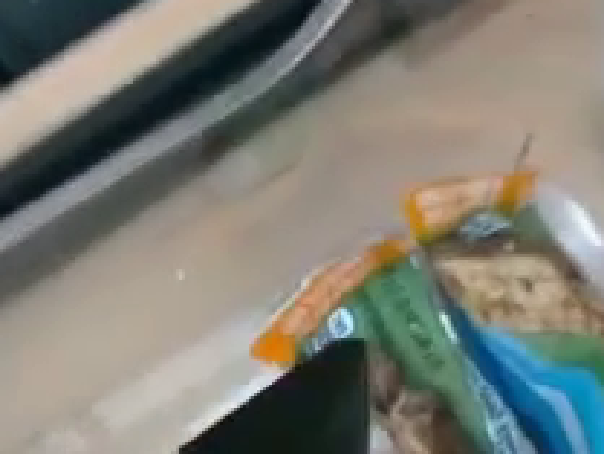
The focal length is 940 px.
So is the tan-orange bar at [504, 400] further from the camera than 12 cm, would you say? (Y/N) Y
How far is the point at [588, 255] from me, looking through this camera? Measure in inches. It's 8.3 in away.
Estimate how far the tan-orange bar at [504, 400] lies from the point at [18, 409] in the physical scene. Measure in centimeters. Close to 11.4 cm.
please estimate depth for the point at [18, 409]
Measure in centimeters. Looks like 22.8 cm.
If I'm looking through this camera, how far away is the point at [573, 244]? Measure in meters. 0.212 m or so.
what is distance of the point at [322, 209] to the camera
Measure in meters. It's roughly 0.225 m from the lens.
